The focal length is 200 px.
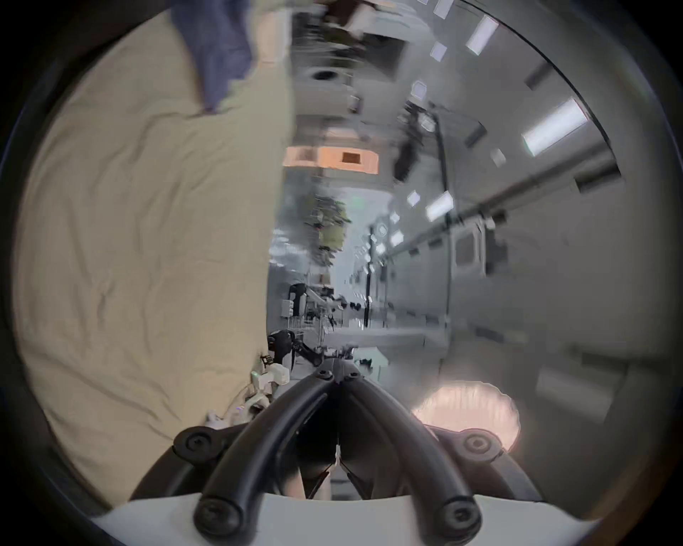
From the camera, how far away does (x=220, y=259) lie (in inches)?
22.02

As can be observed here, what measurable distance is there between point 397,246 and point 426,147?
13.836 feet

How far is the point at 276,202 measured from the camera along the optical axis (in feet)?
3.673

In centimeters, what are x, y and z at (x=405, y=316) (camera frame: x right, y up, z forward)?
(258.7, -174.8, 779.2)

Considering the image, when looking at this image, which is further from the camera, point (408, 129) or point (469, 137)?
point (408, 129)

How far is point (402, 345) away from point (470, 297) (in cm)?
266.7

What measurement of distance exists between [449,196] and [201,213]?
15.754 feet

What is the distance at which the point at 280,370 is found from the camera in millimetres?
930

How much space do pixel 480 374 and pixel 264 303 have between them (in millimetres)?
6077

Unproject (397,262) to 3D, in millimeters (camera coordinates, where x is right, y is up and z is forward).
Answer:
(2206, 442, 7781)

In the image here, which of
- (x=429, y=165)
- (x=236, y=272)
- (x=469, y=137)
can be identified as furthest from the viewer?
(x=429, y=165)

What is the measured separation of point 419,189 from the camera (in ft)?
23.872

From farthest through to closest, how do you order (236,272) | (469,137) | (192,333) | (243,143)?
1. (469,137)
2. (236,272)
3. (243,143)
4. (192,333)

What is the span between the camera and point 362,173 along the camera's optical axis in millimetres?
7018

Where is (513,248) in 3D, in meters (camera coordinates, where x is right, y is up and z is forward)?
(4.250, 0.611, 3.793)

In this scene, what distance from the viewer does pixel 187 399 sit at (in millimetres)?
348

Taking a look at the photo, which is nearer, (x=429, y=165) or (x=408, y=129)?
(x=408, y=129)

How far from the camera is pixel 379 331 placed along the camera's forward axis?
20.623ft

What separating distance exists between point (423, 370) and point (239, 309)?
283.93 inches

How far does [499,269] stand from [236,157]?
586.8 centimetres

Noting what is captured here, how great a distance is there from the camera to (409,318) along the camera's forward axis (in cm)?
774.4

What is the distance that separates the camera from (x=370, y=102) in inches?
216.13

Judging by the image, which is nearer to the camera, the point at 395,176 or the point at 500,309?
the point at 500,309
